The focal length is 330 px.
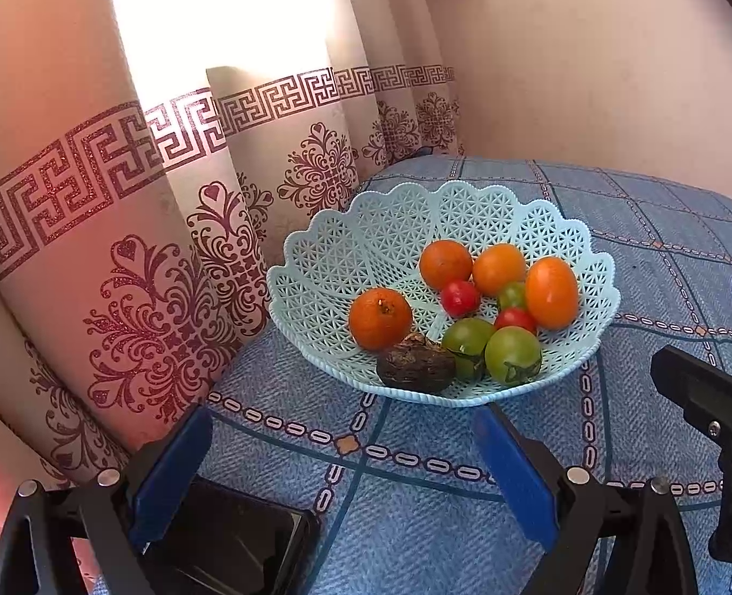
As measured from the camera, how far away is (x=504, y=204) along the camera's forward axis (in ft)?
0.83

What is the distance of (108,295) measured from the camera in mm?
144

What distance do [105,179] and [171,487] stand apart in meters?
0.15

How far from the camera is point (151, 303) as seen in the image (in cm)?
16.2

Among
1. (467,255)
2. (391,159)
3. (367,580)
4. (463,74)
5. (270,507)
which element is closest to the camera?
(367,580)

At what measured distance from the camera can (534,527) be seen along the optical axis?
2.46 inches

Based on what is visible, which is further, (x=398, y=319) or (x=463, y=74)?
(x=463, y=74)

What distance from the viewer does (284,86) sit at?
32.8 centimetres

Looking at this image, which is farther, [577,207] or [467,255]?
[577,207]

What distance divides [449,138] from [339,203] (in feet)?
1.56

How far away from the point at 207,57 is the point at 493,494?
452 mm

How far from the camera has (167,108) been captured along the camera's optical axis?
165 mm

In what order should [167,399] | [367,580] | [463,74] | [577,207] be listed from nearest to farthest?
[367,580]
[167,399]
[577,207]
[463,74]

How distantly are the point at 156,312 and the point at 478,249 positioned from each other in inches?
9.41

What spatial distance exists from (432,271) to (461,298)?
0.100ft

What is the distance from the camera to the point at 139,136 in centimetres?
13.0

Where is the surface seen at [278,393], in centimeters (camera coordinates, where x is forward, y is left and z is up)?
(19.2, 5.3, -5.8)

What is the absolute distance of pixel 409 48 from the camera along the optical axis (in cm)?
60.2

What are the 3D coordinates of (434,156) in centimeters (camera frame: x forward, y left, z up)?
(55.6, -12.5, 25.4)

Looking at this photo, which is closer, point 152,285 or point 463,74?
point 152,285

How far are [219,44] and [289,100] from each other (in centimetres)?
11.5

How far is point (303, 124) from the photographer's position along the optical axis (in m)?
0.36

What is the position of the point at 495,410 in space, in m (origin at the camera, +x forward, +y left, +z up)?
(0.100, -0.044, -0.037)
